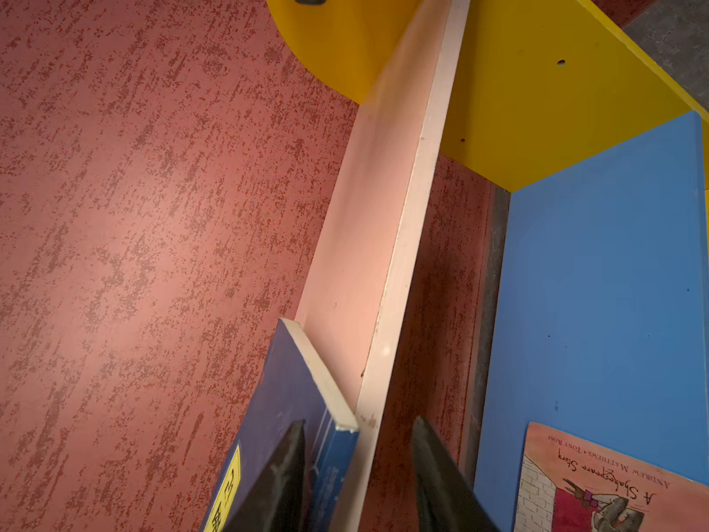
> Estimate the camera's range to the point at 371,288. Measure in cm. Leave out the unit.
14.4
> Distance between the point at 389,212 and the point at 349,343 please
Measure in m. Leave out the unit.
0.065
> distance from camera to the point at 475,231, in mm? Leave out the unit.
710
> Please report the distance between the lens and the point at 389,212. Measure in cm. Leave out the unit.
15.4
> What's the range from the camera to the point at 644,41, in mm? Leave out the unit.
487
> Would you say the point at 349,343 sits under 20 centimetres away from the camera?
Yes
